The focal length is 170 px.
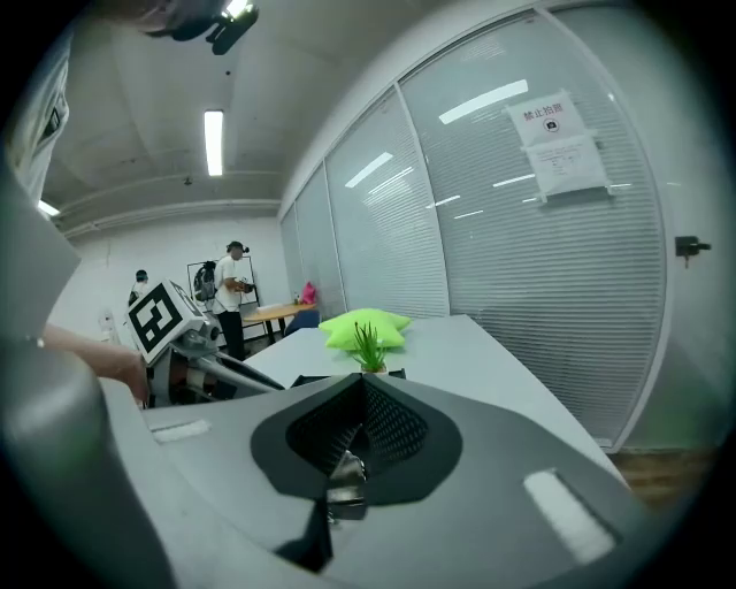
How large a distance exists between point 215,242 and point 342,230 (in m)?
2.768

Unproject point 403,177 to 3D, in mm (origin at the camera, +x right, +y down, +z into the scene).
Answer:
(213, -712, 955)

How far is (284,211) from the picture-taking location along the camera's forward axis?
107.31 inches

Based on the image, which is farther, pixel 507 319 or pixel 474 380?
pixel 507 319

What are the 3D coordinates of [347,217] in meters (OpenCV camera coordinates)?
(-0.181, -0.651, 1.444)

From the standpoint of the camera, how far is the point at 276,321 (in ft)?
10.033

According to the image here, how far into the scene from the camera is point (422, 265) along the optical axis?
3.242ft

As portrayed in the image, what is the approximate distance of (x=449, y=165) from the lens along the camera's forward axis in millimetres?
733

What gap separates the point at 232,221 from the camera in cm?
268.3

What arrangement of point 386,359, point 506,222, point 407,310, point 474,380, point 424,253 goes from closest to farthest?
point 474,380, point 386,359, point 506,222, point 424,253, point 407,310

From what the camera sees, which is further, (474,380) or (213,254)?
(213,254)

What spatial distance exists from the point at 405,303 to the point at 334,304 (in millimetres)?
981

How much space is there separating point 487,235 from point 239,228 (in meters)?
3.767

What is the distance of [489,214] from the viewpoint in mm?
661

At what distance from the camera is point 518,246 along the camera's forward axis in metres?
0.598

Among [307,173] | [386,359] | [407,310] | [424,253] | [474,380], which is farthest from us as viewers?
[307,173]

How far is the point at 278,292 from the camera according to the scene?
3195 mm

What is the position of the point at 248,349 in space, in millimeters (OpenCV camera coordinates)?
(-2009, 951, 2518)

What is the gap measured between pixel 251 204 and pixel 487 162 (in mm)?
3427

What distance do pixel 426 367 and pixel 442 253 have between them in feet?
2.102

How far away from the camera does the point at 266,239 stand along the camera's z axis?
3.051m

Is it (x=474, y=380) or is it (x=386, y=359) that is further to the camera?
(x=386, y=359)

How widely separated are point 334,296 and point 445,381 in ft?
5.241
